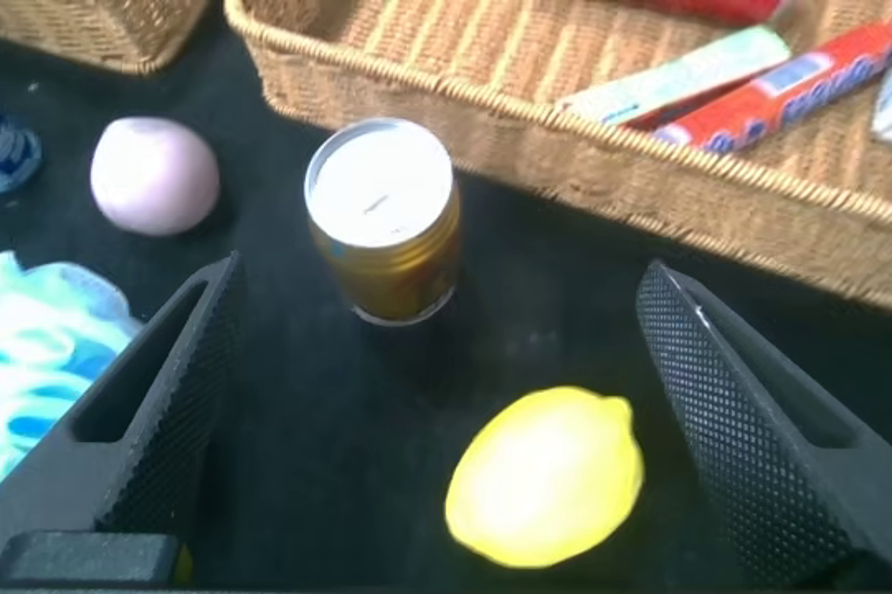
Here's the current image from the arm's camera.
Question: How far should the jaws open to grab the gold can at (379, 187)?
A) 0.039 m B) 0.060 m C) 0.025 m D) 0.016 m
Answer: B

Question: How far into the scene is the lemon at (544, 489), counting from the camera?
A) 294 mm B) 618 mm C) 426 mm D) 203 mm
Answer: D

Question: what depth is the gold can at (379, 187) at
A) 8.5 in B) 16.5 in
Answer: A

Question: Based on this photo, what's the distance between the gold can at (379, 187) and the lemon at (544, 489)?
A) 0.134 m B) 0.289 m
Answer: A

